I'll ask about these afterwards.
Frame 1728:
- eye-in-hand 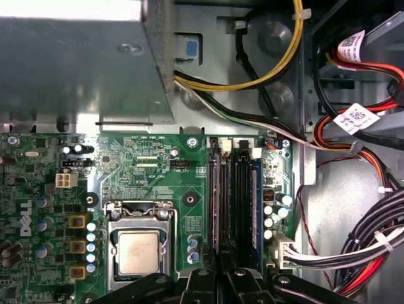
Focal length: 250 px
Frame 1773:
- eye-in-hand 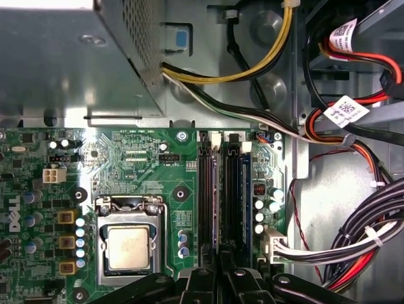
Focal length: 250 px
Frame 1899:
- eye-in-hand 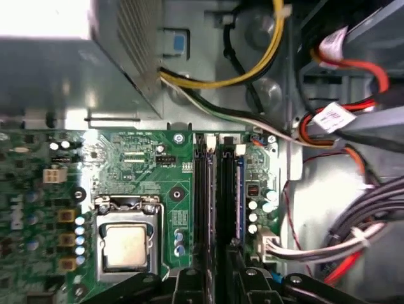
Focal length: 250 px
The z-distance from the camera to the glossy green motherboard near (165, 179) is 19.6 cm.
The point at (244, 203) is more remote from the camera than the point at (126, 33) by 9.9 cm.
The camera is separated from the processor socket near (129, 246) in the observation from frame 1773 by 18.2 cm.
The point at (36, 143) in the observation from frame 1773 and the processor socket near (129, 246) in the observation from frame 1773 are 10.2 cm apart.
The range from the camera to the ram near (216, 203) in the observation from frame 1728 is 18.0 cm.
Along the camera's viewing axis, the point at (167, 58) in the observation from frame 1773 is 20.0 cm out.
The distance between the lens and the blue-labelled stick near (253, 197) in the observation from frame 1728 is 17.8 cm.
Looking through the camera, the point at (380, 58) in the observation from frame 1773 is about 12.6 cm away.
